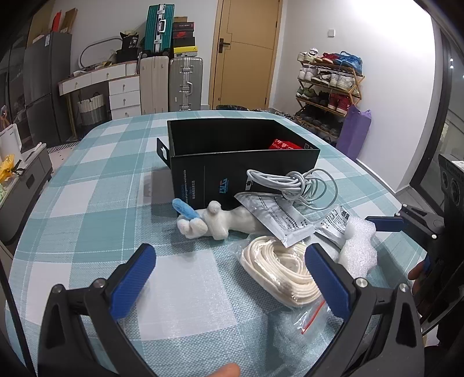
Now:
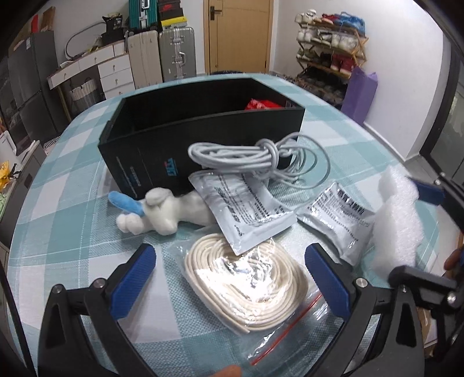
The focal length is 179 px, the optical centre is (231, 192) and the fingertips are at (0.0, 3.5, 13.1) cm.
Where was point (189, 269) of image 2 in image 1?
[248, 262]
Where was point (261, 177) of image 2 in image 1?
[291, 199]
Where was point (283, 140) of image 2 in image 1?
[307, 172]
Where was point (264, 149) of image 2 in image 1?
[293, 178]
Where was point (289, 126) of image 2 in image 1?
[307, 163]
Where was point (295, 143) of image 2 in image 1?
[311, 175]
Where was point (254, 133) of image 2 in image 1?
[283, 166]
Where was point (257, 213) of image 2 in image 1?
[289, 224]
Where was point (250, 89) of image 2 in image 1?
[274, 130]
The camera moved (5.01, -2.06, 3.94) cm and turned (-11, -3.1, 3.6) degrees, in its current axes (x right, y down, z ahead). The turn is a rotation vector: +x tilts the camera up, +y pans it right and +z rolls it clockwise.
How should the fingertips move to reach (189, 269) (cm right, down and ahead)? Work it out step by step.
In image 1: (248, 262)
Lens distortion: small
Corrected for the turn = (248, 262) rotated by (11, 3.1, -3.6) degrees = (260, 224)
Parallax in x = 260 - 189 = 71 px
Pixels from centre = 260 - 231 = 29 px
Depth = (focal length · move right - pixels from centre · move ahead) / parallax = (179 · 5.01 - 29 · 3.94) / 71 = (896.79 - 114.26) / 71 = 782.53 / 71 = 11.0 cm
Right of the camera ≈ -2.8 cm
Down from the camera ≈ 5.2 cm
Offset = (right, down, depth) - fingertips = (-2.8, 5.2, 11.0) - (0.0, 3.5, 13.1) = (-2.8, 1.7, -2.1) cm
Between the fingers? maybe
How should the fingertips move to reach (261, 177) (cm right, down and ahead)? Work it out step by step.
In image 1: (291, 199)
Lens distortion: too large to triangulate
Depth by eye ≈ 14.3 cm
Right of the camera = (x - centre x) · depth / focal length = (261 - 231) · 14.3 / 179 = 2.4 cm
Down from the camera = (y - centre y) · depth / focal length = (177 - 192) · 14.3 / 179 = -1.2 cm
Offset = (right, down, depth) - fingertips = (2.4, -1.2, 14.3) - (0.0, 3.5, 13.1) = (2.4, -4.7, 1.2) cm
Between the fingers? no
